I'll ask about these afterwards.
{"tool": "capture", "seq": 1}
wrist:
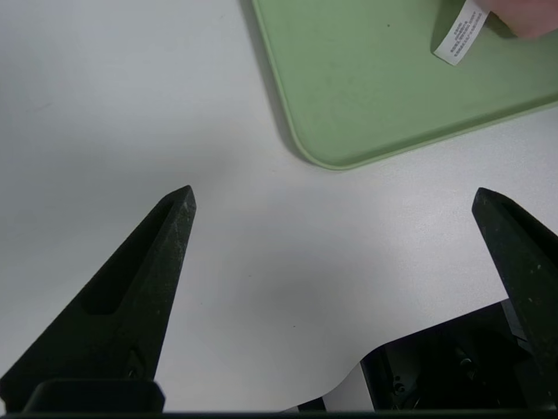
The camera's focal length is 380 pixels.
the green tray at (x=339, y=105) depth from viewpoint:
26.3 cm
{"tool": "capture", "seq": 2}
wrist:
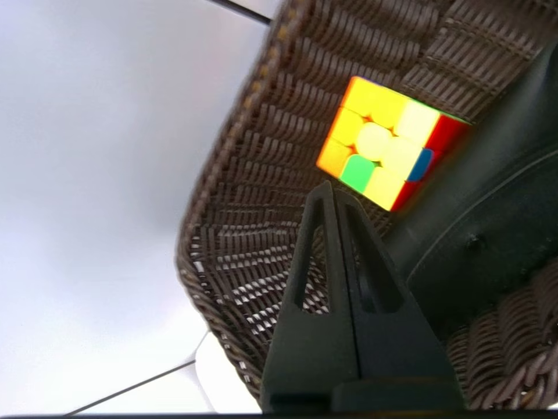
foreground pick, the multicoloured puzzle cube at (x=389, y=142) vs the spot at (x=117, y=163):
the multicoloured puzzle cube at (x=389, y=142)
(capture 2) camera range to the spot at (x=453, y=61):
22.1 cm
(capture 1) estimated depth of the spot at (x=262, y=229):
27.2 cm
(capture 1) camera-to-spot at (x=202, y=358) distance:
27.9 cm
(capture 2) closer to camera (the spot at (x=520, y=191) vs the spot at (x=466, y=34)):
the spot at (x=520, y=191)
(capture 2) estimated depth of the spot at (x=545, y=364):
13.0 cm
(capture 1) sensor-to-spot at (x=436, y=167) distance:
27.6 cm
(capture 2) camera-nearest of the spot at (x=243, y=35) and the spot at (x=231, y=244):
the spot at (x=243, y=35)
